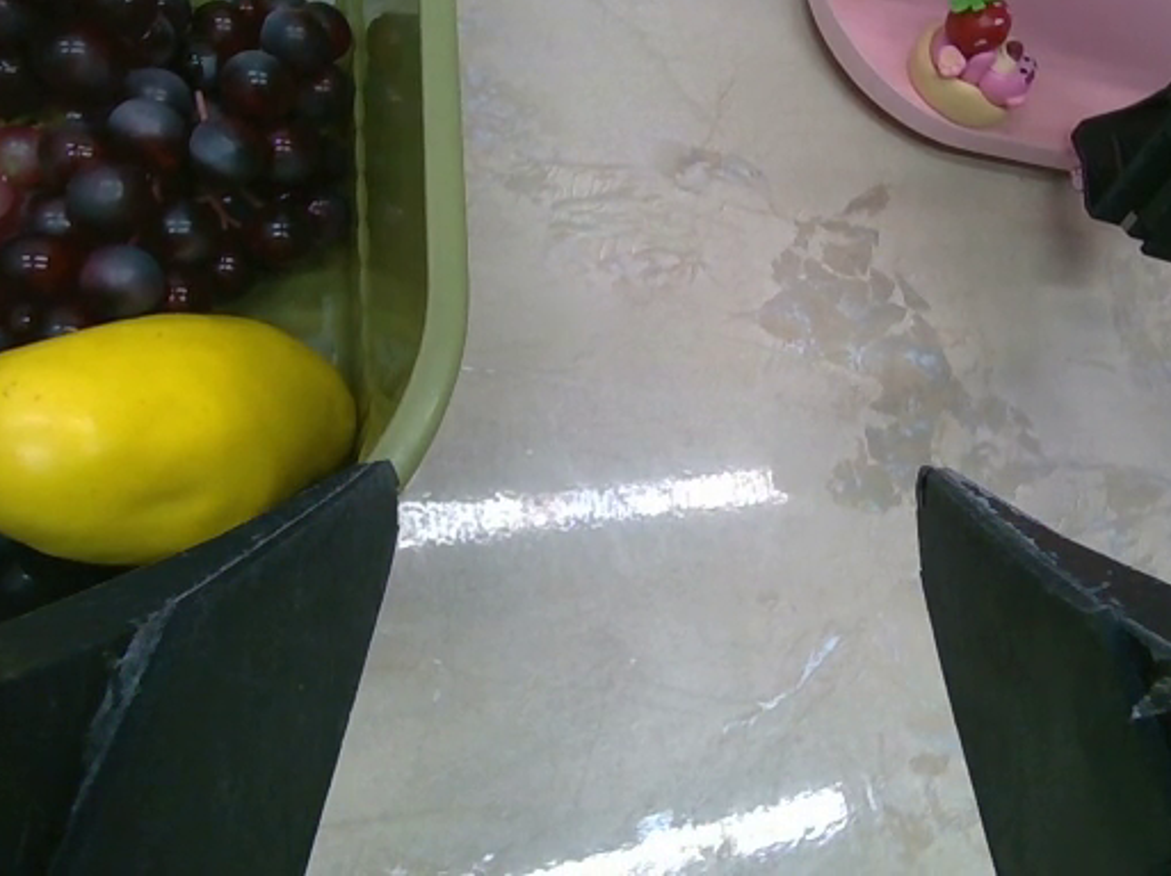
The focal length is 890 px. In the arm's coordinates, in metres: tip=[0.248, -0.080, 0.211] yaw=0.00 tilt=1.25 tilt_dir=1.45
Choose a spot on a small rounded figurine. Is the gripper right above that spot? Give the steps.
Small rounded figurine: at (973, 71)
Going straight down, the gripper lands at: (477, 601)
Error right in the image ≈ 0.210 m
Error up in the image ≈ 0.254 m
Image right, in the arm's axes = (cos(yaw), sin(yaw)) = (cos(0.00), sin(0.00)) = (1.000, 0.000)
Image up, in the arm's axes = (-sin(yaw), cos(yaw)) = (0.000, 1.000)
Move = error right × image right + error up × image up = 0.210 × (1.000, 0.000) + 0.254 × (0.000, 1.000) = (0.210, 0.254) m
New position = tip + move = (0.248, -0.080) + (0.210, 0.254) = (0.458, 0.174) m
Length of the move = √(0.210² + 0.254²) = 0.330 m
Lined up (within 0.02 m)? 0.330 ≥ 0.02, so no
